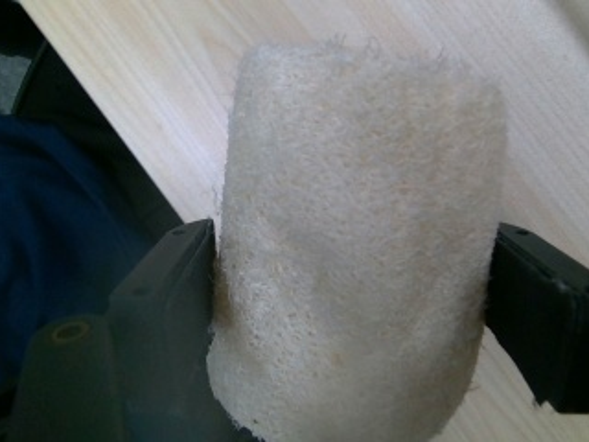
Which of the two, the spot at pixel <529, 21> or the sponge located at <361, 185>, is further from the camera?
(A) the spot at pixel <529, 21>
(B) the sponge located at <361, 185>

A

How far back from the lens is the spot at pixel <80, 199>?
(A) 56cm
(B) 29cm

B

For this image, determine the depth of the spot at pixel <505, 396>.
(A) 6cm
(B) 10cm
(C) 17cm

C

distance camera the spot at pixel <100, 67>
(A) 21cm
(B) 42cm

A

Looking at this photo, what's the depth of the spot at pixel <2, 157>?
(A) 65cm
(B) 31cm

B

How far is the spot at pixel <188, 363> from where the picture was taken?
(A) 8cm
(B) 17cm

A

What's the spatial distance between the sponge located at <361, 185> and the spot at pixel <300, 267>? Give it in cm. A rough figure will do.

2cm

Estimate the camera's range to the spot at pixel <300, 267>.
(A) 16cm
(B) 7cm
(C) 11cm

B

